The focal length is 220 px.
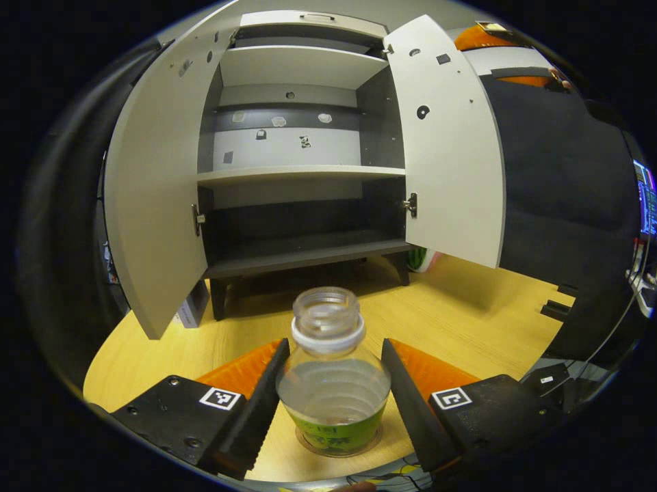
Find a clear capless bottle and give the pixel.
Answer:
[332, 383]

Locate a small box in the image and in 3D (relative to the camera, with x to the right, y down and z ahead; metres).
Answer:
(192, 309), at (-0.292, 0.151, 0.385)

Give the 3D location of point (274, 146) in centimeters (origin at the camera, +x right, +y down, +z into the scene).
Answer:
(-16.3, -33.8, 58.0)

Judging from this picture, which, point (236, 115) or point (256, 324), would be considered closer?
point (256, 324)

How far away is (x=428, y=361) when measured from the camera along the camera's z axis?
101 mm

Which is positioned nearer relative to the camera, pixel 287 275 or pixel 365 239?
pixel 365 239

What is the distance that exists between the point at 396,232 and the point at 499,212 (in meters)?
0.284

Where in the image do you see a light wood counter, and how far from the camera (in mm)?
(481, 321), 344 mm

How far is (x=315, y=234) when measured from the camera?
623mm

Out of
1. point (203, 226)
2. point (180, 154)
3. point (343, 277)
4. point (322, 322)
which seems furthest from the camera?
point (343, 277)

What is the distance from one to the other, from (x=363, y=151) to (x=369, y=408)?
71.7 cm

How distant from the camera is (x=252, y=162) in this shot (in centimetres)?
57.7

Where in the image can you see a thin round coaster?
[371,445]

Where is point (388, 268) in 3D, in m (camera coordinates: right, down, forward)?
(0.185, 0.078, 0.653)

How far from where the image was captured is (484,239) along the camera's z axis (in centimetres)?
28.9

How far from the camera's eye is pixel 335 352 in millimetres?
95

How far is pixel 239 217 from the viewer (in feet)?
1.906

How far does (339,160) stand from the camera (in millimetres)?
655

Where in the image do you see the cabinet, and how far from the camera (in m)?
(303, 253), 0.475 m

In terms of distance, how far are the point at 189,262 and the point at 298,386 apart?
0.283 meters

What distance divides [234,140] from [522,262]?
108.5 centimetres

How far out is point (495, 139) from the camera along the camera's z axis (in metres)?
0.222
